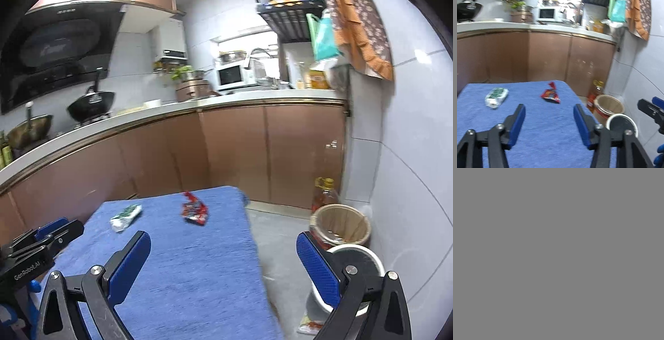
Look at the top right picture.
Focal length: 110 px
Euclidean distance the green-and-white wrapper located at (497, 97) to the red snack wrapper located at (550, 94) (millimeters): 223
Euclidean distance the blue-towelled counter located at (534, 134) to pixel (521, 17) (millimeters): 1407
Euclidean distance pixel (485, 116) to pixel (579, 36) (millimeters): 970
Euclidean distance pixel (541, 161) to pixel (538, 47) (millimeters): 1038
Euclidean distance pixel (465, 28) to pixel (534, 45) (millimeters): 789
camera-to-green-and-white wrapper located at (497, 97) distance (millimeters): 364
